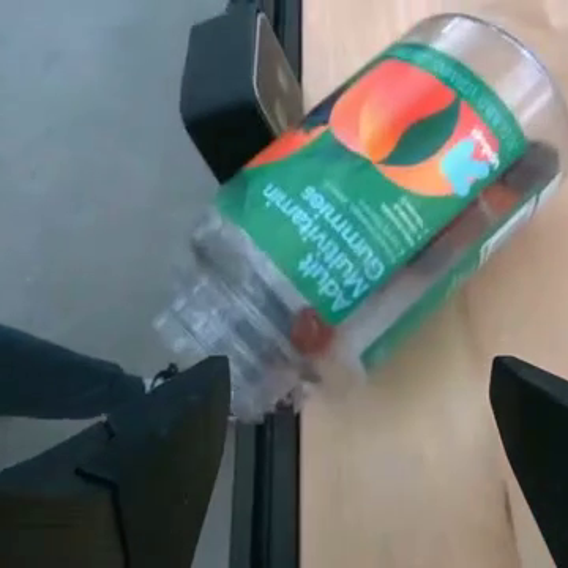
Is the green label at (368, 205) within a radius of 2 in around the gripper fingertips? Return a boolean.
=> true
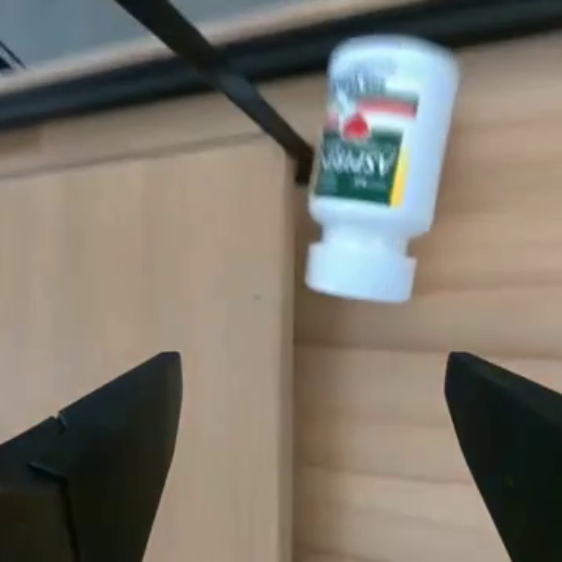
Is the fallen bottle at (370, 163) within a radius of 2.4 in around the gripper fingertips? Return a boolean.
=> false
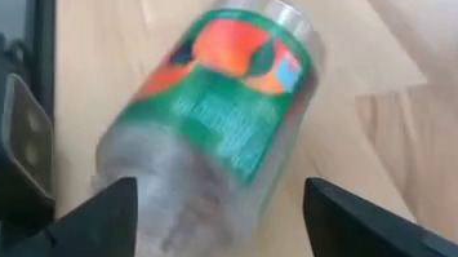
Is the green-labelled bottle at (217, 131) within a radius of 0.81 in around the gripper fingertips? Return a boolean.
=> false
